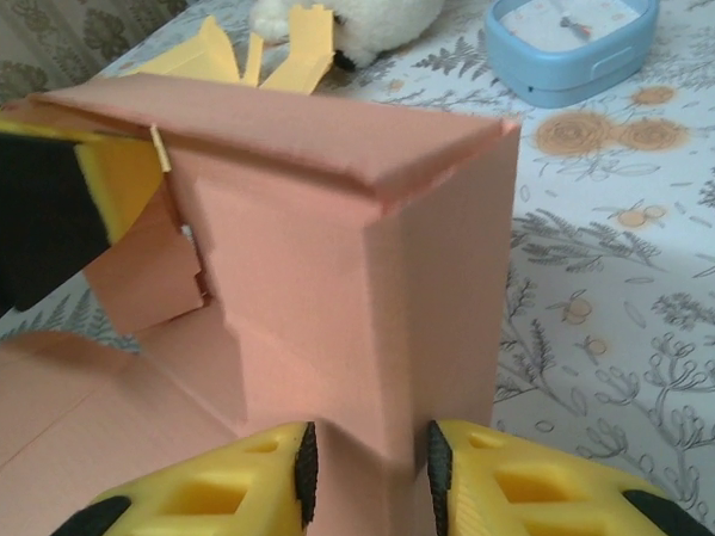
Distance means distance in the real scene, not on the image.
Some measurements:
[INFO] direct distance pixel (x=399, y=383)–pixel (x=676, y=256): 18.8 centimetres
[INFO] pixel (x=447, y=461) depth from viewpoint: 7.7 centimetres
[INFO] depth at pixel (x=676, y=256): 20.7 centimetres
[INFO] pixel (x=436, y=208) camera range: 7.2 centimetres
[INFO] pixel (x=489, y=347) distance from pixel (x=552, y=369): 10.0 centimetres
[INFO] point-to-point distance pixel (x=0, y=201)–pixel (x=436, y=208): 13.1 centimetres
